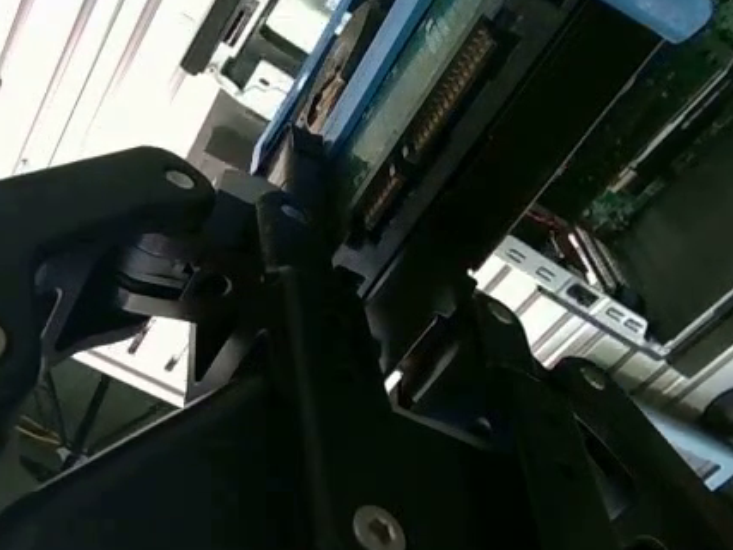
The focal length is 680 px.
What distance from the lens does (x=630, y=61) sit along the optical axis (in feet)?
0.361

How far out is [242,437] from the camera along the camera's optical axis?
0.250 feet

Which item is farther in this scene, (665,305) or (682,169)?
(682,169)

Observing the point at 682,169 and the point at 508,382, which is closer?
the point at 508,382

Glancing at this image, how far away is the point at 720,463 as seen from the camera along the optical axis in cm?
70.1

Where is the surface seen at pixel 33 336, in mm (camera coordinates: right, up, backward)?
(-35, -6, -70)

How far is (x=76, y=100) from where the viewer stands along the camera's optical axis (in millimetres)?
512

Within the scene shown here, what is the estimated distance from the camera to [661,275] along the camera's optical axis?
1.607 ft

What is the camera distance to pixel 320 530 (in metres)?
0.064

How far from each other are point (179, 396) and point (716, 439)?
0.536m

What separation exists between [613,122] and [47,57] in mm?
420

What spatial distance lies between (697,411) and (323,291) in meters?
0.712

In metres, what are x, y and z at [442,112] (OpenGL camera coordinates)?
(0.013, 0.028, -0.118)

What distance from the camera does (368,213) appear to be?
129 millimetres

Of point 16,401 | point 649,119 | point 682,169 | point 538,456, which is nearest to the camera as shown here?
point 16,401

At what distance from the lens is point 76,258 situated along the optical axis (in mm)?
89

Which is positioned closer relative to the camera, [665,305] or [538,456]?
[538,456]

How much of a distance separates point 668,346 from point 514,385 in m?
0.373

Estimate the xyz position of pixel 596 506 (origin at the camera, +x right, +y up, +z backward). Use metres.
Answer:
(0.028, -0.028, -0.086)

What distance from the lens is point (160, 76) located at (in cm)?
50.3

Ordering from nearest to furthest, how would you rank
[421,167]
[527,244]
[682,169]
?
[421,167], [527,244], [682,169]

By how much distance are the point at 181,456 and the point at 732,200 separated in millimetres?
482

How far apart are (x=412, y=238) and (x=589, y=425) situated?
0.142 feet
